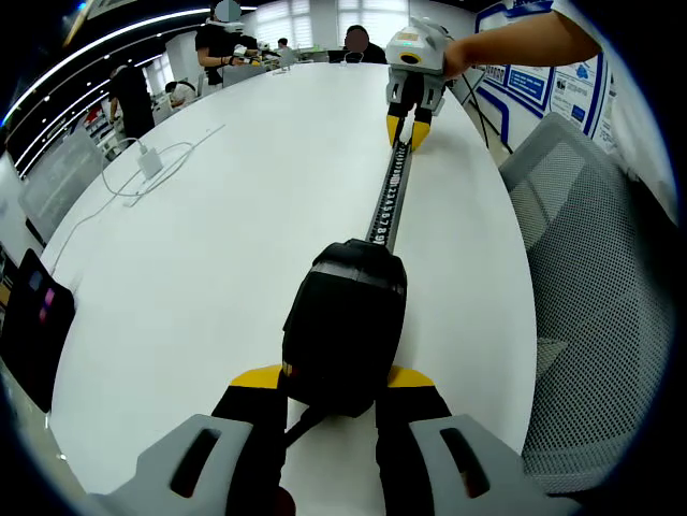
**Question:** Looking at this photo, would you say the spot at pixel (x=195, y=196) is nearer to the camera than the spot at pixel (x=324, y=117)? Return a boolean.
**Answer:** True

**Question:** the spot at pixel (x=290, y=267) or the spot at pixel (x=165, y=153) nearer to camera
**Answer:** The spot at pixel (x=290, y=267).

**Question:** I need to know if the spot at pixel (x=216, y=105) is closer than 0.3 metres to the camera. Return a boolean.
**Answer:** False

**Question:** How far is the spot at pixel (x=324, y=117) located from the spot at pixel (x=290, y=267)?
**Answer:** 0.357 metres.

